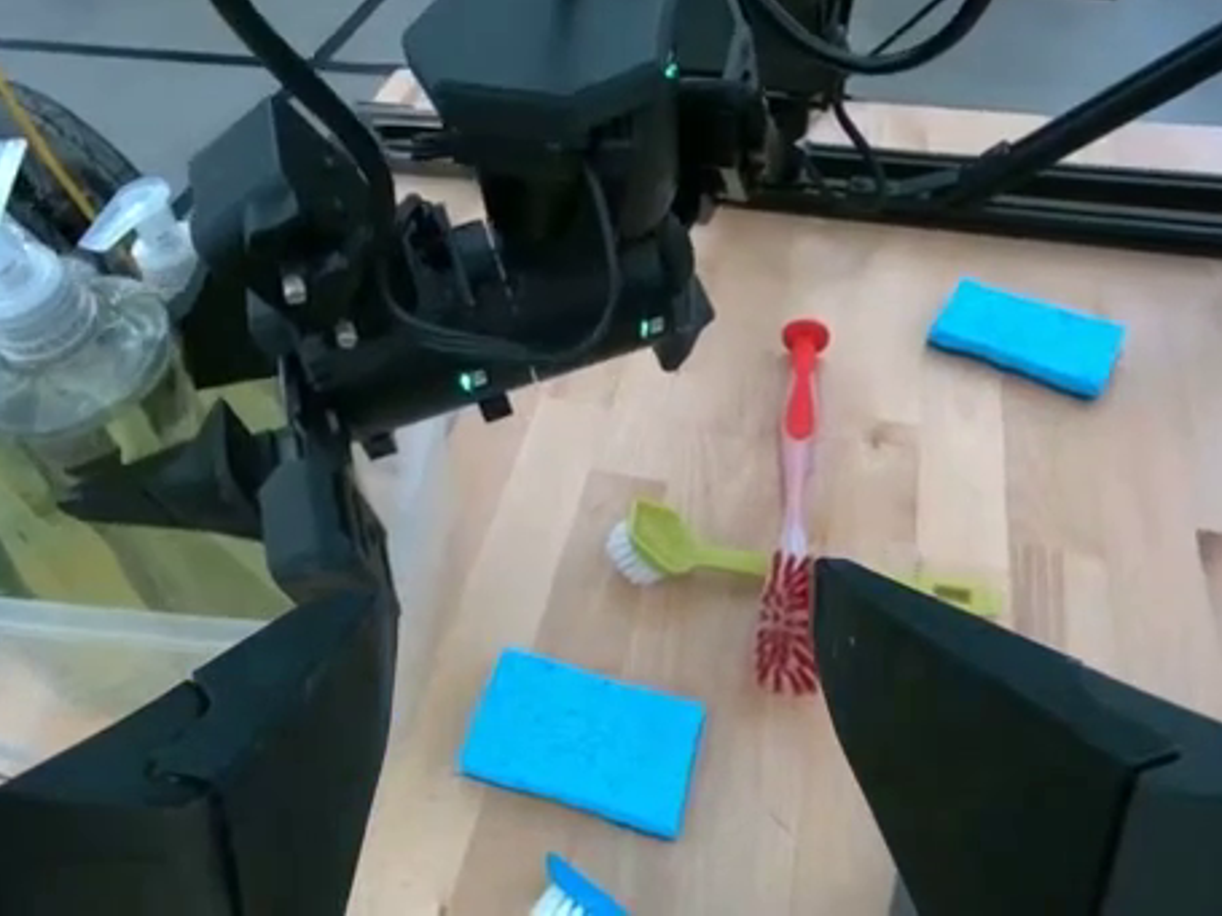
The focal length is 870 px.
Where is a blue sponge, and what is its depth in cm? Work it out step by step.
Location: (581, 740)
Edges: (476, 710), (692, 773)
Apparent size = sqrt((692 - 476)^2 + (773 - 710)^2) = 225 px
Actual size: about 10.4 cm
Depth = focal length * actual size / apparent size = 870 * 10.4 / 225 = 40.2 cm
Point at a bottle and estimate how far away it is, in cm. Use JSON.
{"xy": [81, 382], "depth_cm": 26.9}
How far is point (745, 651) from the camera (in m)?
0.446
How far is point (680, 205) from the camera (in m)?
0.293
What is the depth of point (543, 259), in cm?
26.0
